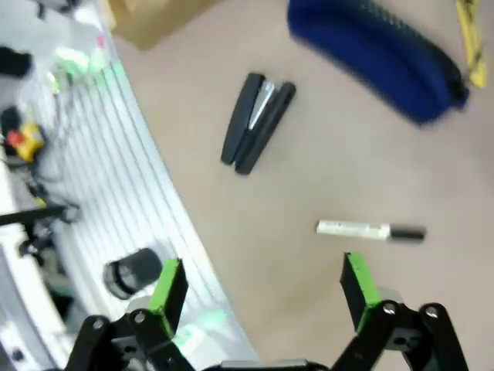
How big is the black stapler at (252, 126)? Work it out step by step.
Actual span ~ 10.8 cm
Endpoints: (235, 166), (272, 82)
Span in pixels = sqrt((272 - 235)**2 + (166 - 82)**2) = 92 px
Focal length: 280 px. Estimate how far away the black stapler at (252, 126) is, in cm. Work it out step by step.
Depth = focal length * actual span / span in pixels = 280 * 10.8 / 92 = 32.9 cm
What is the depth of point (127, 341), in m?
0.091
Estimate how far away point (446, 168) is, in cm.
28.3
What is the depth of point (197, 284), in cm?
53.1
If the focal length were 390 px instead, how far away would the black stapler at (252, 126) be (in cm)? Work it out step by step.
Depth = focal length * actual span / span in pixels = 390 * 10.8 / 92 = 45.8 cm
